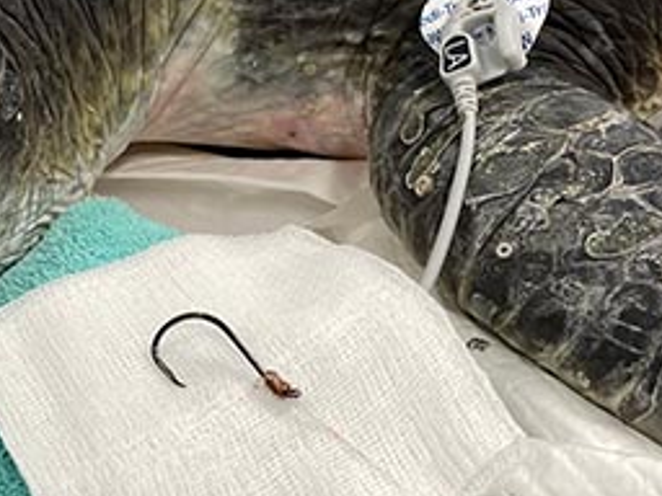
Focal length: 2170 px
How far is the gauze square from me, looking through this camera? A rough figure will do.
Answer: around 47 cm
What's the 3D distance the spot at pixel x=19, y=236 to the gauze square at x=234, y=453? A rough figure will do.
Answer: around 11 cm
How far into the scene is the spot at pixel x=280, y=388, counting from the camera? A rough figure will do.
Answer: around 47 cm
